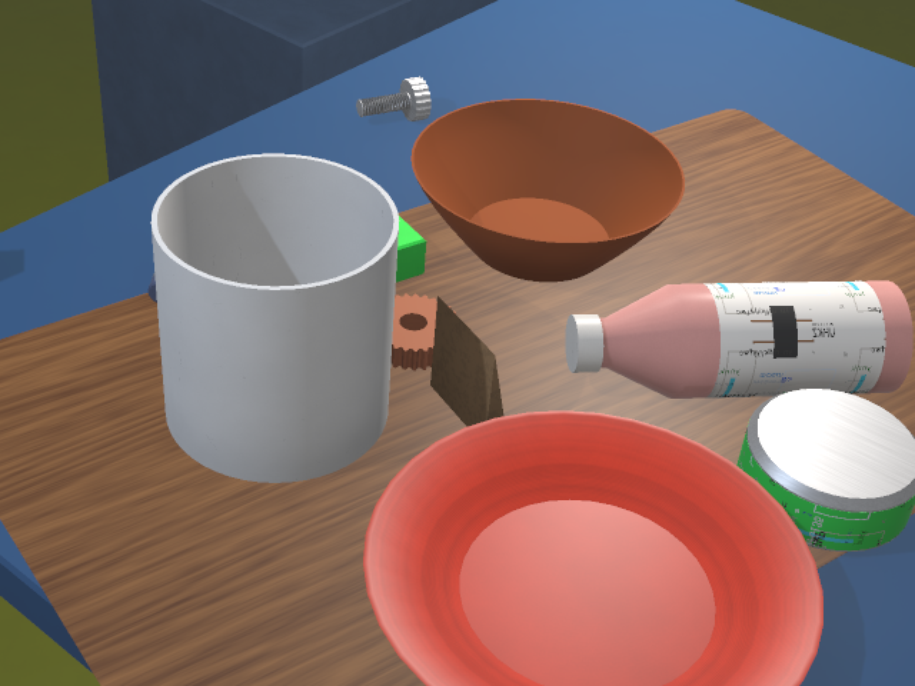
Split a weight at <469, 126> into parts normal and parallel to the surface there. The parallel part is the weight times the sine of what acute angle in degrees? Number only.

58

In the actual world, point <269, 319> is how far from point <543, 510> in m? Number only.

0.16

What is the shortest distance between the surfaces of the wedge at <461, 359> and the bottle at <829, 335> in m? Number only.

0.05

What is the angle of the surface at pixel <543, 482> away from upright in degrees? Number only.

68

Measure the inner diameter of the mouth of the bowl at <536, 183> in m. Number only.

0.16

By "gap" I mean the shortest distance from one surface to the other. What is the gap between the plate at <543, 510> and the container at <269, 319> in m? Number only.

0.03

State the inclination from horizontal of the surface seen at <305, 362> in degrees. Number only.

90

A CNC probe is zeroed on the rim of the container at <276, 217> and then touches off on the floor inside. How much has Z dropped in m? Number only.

0.11

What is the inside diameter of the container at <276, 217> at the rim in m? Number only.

0.11

